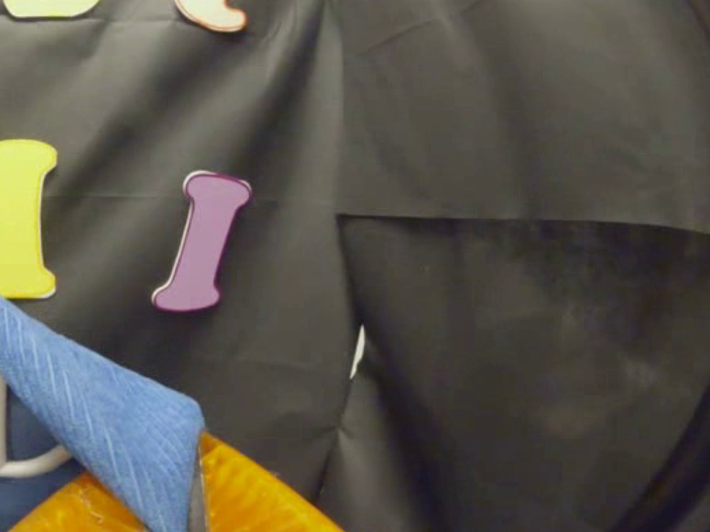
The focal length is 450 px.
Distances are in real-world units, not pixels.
point column 285, row 235 distance from point column 219, row 268 - 13.9 cm
point column 285, row 235 or point column 125, row 173 in front - point column 125, row 173
closest between point column 219, row 268 and point column 89, row 480 - point column 89, row 480
